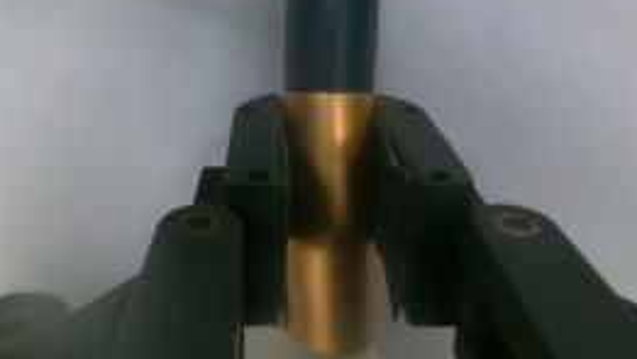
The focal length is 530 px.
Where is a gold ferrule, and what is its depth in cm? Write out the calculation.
Location: (330, 279)
Opposite edges: (328, 93), (331, 352)
Apparent span = sqrt((331 - 328)^2 + (352 - 93)^2) = 259 px
Actual span: about 4.1 cm
Distance from the camera = focal length * actual span / apparent span = 530 * 4.1 / 259 = 8.4 cm
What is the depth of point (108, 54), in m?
0.110
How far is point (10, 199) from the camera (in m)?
0.115
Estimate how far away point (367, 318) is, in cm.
8.4
